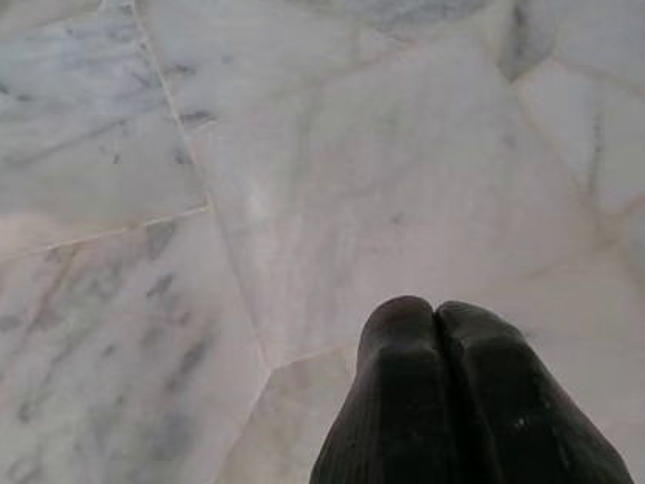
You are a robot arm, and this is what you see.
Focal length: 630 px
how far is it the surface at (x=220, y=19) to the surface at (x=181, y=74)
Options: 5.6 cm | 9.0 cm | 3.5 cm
9.0 cm
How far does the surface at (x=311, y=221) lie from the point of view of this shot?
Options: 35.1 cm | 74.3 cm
74.3 cm
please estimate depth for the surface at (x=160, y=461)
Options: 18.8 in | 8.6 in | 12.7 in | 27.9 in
27.9 in
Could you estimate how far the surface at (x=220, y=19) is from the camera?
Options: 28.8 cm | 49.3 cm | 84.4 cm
84.4 cm
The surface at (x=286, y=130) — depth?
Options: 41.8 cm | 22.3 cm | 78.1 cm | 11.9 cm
78.1 cm
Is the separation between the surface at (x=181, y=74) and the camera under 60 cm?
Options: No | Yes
No
